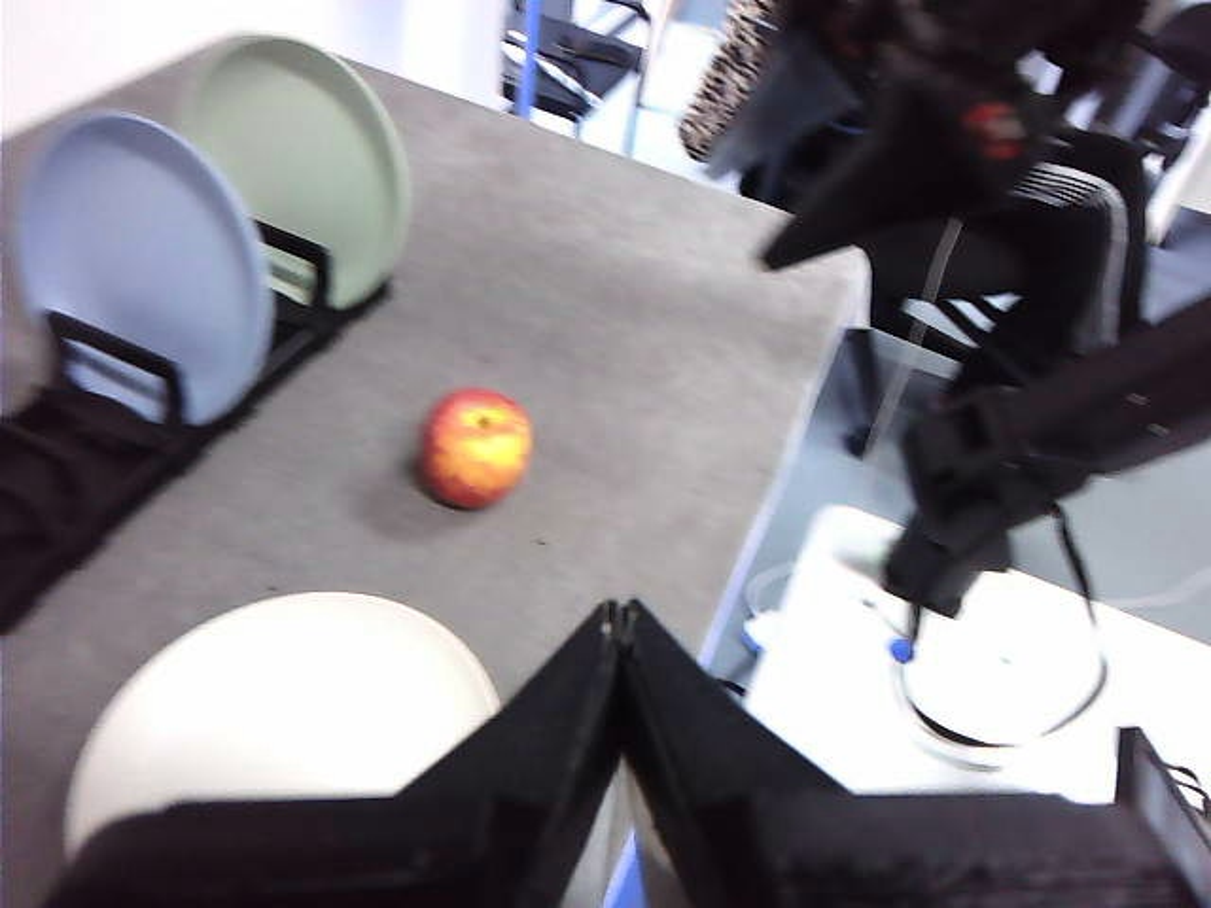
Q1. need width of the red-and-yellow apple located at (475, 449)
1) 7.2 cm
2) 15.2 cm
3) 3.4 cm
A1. 1)

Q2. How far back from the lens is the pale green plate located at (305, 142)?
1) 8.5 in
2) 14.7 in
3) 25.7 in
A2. 3)

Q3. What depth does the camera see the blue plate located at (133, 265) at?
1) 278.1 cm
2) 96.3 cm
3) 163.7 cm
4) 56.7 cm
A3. 4)

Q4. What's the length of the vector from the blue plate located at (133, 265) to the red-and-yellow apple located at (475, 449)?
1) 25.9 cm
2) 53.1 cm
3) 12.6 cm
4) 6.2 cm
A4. 1)

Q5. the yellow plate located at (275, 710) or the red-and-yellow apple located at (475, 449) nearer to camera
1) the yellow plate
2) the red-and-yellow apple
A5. 1)

